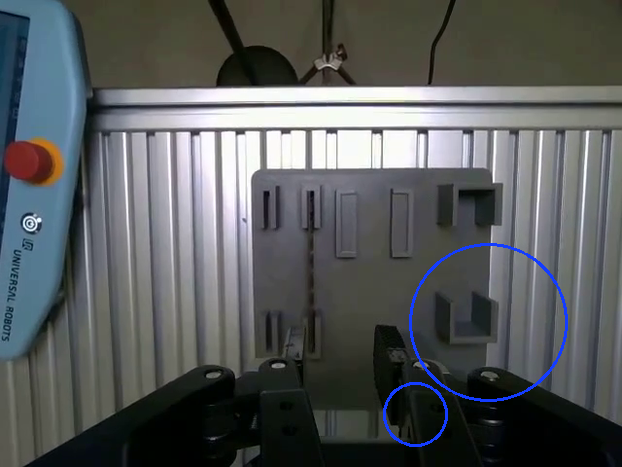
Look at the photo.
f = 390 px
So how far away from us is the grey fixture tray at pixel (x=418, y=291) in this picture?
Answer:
34 centimetres
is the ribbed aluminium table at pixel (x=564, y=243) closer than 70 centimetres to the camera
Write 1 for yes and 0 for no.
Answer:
1
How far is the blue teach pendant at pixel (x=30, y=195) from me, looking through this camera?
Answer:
30 centimetres
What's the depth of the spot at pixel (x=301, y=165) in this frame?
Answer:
33 centimetres
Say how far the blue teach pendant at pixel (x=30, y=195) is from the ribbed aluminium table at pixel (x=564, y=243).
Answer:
45 centimetres
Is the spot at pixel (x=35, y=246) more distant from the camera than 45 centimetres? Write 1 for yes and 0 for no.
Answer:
0
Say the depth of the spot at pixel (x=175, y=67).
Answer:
108 centimetres
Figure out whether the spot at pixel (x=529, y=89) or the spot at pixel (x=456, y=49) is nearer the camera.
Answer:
the spot at pixel (x=529, y=89)
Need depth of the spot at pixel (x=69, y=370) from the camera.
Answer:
35 centimetres
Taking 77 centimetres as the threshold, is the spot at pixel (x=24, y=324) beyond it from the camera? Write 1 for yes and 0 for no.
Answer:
0
